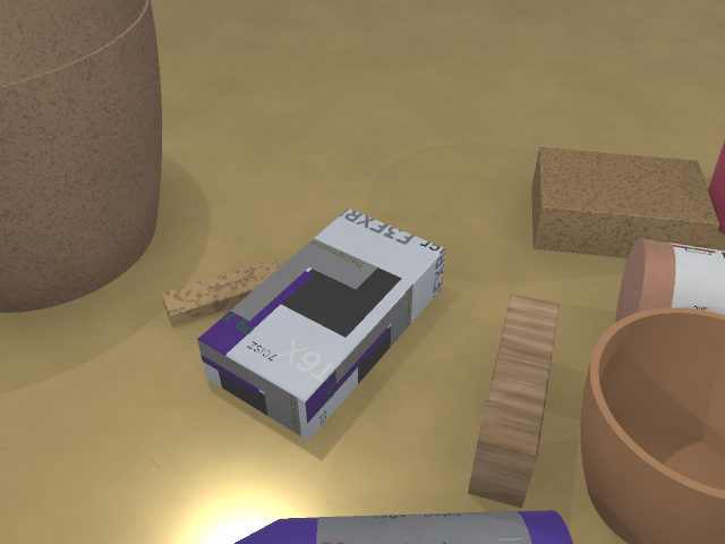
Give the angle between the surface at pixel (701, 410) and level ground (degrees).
76
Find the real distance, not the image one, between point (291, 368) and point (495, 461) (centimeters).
10.6
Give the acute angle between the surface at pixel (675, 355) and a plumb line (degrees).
8
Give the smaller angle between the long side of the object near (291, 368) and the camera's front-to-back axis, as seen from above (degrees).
35
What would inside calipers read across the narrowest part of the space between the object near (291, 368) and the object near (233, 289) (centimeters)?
0.7
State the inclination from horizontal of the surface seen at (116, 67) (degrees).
88
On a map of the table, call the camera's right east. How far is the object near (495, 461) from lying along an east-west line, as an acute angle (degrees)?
73
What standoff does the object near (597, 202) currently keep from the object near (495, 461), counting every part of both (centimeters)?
9.3
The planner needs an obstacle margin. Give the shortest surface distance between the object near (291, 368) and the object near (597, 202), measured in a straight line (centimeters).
7.4
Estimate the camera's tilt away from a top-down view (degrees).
48
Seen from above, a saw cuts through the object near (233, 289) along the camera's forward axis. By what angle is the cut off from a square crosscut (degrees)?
25
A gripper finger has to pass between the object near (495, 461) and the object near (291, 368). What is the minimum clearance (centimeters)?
5.2
